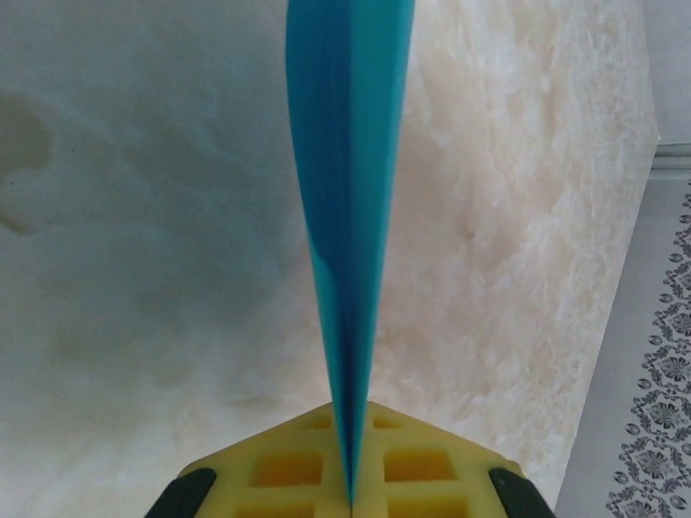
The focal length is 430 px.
> Depth reading at the marbled tabletop near (141, 216)?
Options: 114 mm | 53 mm
114 mm
> please estimate depth for the surface at (552, 255)
Options: 344 mm | 551 mm
344 mm
> Looking at this photo, what's the depth of the surface at (231, 23)?
Options: 78 mm | 124 mm
124 mm
> Is the surface at (86, 33) in front of the surface at (573, 268), as seen from the camera?
Options: Yes | No
Yes
> 1000 mm: is the surface at (624, 62) farther than that from the camera?
Options: Yes | No
No
> Taking depth into account, what's the distance between the surface at (624, 62) and the marbled tabletop near (141, 216)?
Options: 477 mm | 105 mm | 174 mm | 288 mm
477 mm
> What's the range from the camera to the surface at (274, 478)?
Options: 154 mm | 16 mm | 34 mm | 73 mm
73 mm
> Work out how far the surface at (634, 27) is from the camera's viewpoint.
Options: 413 mm | 215 mm
413 mm
